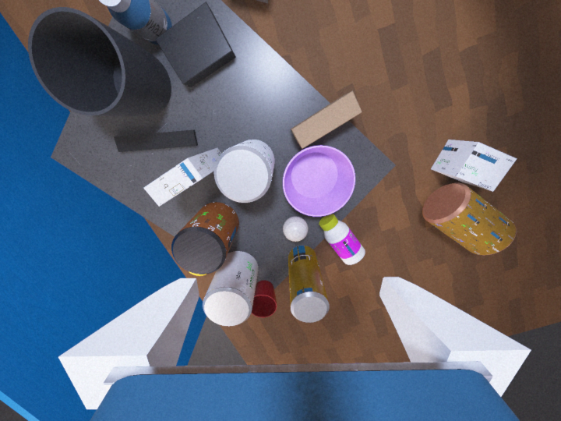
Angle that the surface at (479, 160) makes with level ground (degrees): 0
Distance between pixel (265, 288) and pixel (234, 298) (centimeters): 9.9
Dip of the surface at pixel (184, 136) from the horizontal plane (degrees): 0
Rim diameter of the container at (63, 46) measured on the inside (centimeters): 8.6
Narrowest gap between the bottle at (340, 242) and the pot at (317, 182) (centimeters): 2.0
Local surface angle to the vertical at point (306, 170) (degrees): 90
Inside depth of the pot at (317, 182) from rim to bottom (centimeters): 4.7
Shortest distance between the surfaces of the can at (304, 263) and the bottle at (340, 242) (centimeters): 3.3
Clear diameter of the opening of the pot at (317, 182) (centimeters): 10.1
